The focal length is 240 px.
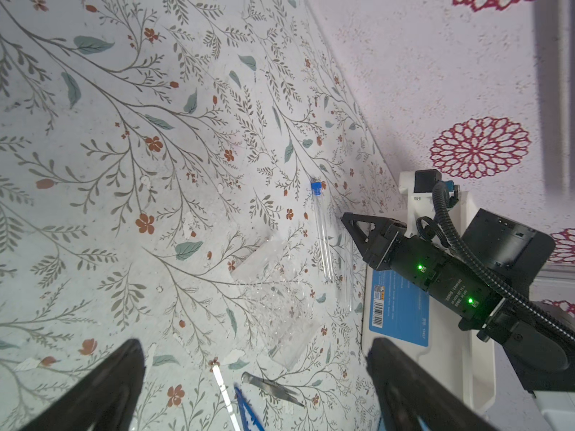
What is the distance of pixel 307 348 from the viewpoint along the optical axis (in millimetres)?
386

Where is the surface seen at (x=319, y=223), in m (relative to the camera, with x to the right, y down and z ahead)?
(0.052, 0.013, 0.427)

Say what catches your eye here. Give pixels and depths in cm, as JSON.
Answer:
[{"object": "blue label", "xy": [399, 310], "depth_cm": 46.9}]

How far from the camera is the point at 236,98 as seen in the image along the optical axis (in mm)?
310

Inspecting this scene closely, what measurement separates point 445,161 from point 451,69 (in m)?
0.223

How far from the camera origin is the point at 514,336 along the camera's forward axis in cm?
26.8

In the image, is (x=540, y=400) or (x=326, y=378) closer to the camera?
(x=540, y=400)

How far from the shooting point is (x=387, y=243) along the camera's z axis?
35.0cm

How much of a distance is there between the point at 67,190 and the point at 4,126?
56 millimetres

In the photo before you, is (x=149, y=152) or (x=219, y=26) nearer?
(x=149, y=152)

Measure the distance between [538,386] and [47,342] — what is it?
1.435ft

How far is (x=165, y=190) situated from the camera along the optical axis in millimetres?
236

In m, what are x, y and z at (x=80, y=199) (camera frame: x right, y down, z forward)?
(-0.173, -0.013, 0.183)

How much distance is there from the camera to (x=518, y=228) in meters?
0.281

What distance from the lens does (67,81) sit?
0.181 meters

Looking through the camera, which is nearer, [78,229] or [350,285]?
[78,229]

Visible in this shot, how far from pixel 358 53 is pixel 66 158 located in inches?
21.47

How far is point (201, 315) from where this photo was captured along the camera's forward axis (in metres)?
0.258
